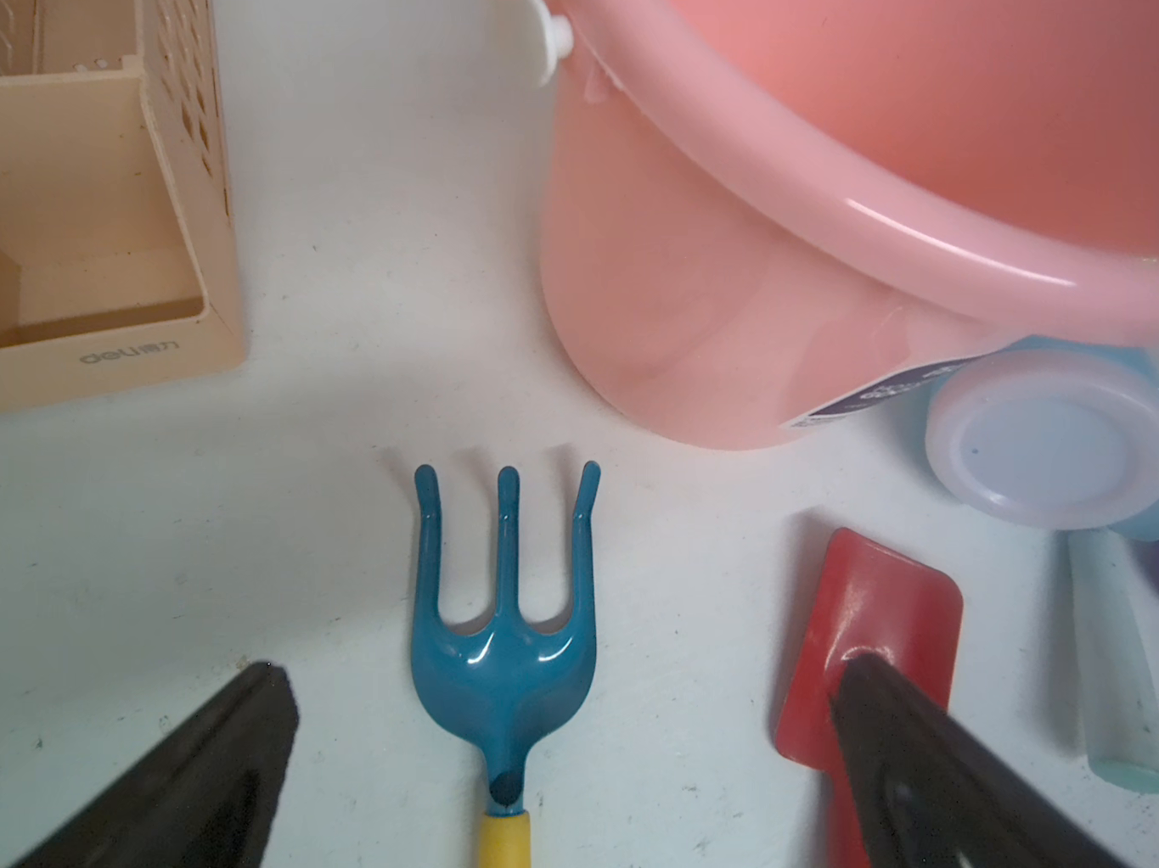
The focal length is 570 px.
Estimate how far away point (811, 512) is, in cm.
27.3
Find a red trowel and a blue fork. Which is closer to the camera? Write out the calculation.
Red trowel: pixel (870, 616), depth ~ 24.6 cm
Blue fork: pixel (503, 644), depth ~ 21.9 cm
Depths: 21.9 < 24.6
Closer: blue fork
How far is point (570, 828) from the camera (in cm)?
20.7
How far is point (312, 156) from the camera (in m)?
0.300
